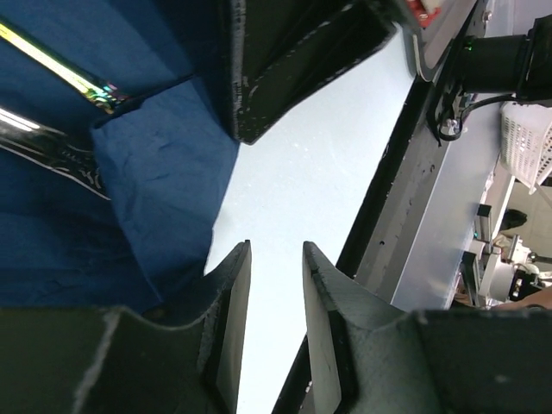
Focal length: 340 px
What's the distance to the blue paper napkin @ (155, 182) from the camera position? 13.2 centimetres.
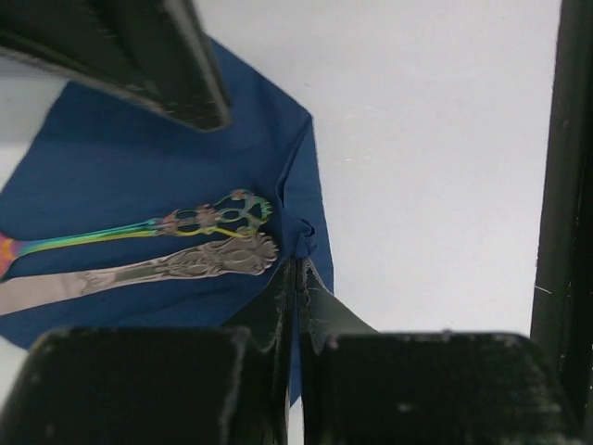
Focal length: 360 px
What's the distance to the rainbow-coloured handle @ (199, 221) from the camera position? 19.4 centimetres.
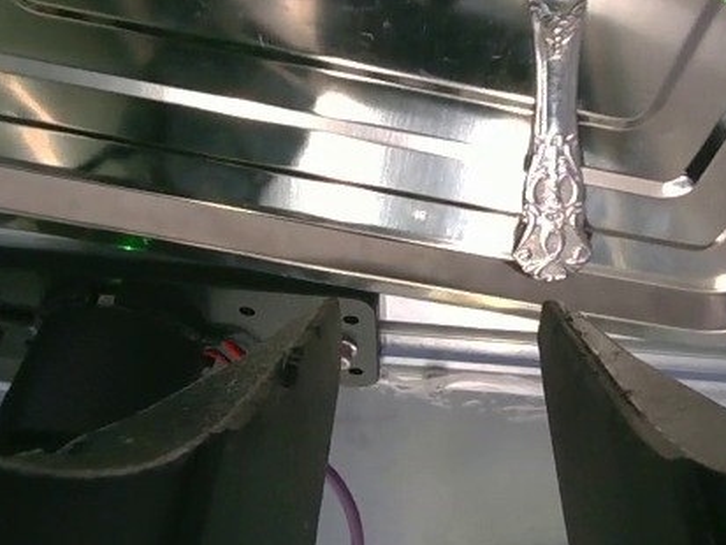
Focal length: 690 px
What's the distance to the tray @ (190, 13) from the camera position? 18.1 centimetres.
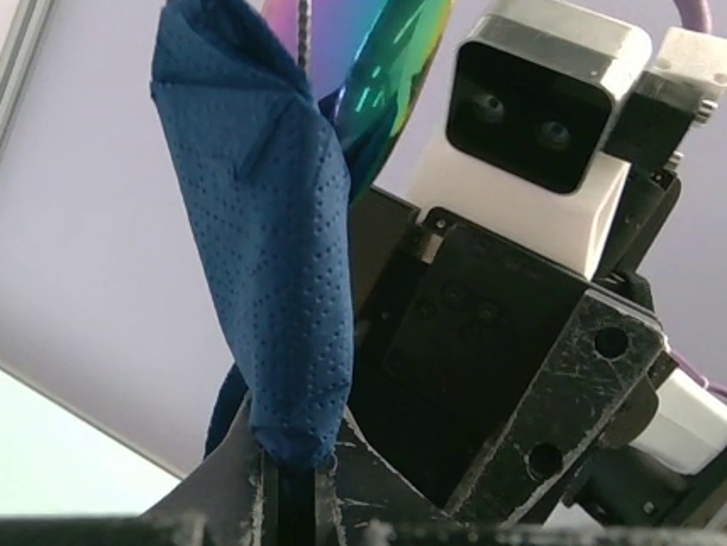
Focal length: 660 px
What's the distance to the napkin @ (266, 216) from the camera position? 9.1 centimetres.
